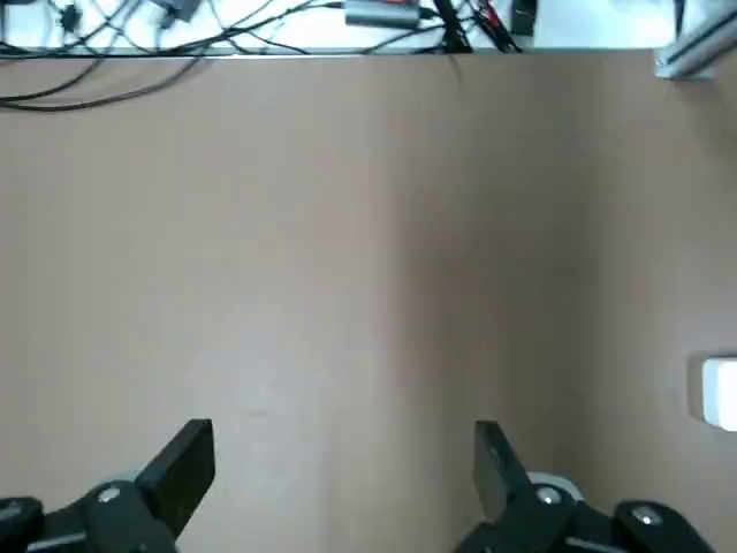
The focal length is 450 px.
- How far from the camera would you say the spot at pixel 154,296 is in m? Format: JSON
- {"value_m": 0.561}
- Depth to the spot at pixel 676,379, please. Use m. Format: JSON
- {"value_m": 0.579}
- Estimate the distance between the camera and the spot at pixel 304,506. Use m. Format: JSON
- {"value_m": 0.562}
